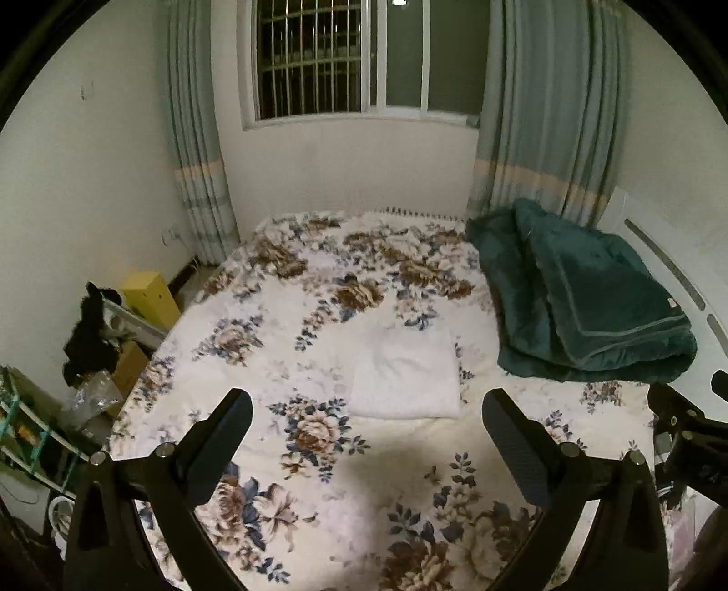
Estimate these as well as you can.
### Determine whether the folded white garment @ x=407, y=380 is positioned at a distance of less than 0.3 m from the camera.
No

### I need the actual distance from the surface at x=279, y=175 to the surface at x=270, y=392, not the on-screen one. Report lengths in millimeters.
1320

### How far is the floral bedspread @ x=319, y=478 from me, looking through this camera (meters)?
0.472

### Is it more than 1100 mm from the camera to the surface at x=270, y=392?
No

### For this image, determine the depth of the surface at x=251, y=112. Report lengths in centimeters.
128.3

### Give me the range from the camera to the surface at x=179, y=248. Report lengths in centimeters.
161.5

